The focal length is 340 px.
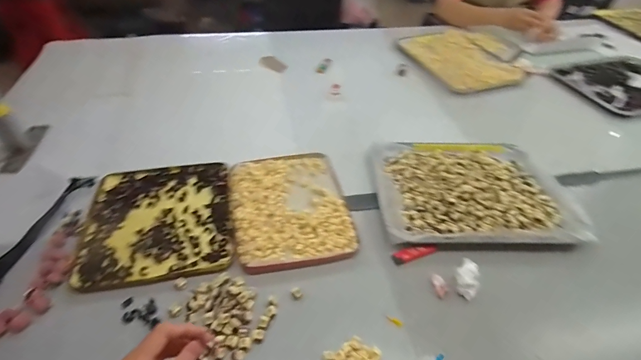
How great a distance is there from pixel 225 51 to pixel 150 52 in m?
0.247

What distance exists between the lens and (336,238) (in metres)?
0.563

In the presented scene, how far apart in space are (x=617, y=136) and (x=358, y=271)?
79.8cm

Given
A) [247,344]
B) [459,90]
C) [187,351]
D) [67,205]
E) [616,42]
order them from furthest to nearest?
1. [616,42]
2. [459,90]
3. [67,205]
4. [247,344]
5. [187,351]

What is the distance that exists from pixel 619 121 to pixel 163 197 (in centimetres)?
111.6

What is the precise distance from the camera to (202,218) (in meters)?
0.583

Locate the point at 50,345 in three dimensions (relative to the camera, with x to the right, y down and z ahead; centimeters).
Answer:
(-35.0, 21.4, 42.5)

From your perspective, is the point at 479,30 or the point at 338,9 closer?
the point at 479,30

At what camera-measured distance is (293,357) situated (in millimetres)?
457

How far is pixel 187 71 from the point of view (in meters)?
1.150

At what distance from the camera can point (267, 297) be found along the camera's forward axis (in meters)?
0.490

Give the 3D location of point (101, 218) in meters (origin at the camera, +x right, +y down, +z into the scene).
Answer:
(-0.377, 0.066, 0.564)

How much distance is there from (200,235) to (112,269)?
135 mm

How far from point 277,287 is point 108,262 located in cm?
26.4

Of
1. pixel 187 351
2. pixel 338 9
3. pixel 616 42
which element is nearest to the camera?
pixel 187 351

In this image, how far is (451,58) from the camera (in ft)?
3.422

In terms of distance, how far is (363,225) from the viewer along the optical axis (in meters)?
0.593

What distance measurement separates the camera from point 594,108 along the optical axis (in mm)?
937

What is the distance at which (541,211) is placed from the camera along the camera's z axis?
0.623 meters

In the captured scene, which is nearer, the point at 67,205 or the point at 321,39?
the point at 67,205

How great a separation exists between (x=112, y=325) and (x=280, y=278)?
23.6 cm

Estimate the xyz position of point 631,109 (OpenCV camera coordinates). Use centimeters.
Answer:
(80.3, -18.4, 91.6)

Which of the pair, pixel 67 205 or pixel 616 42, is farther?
pixel 616 42
